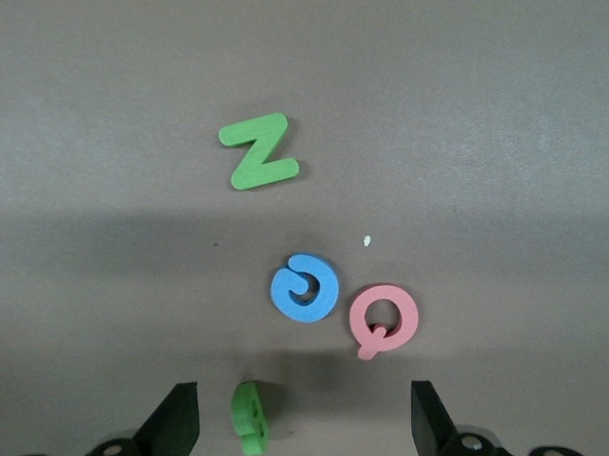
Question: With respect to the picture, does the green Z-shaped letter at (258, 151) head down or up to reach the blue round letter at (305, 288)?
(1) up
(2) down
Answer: (2)

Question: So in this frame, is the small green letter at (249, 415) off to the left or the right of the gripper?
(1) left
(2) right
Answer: (1)

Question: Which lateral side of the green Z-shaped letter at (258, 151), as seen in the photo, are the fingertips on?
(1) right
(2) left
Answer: (1)

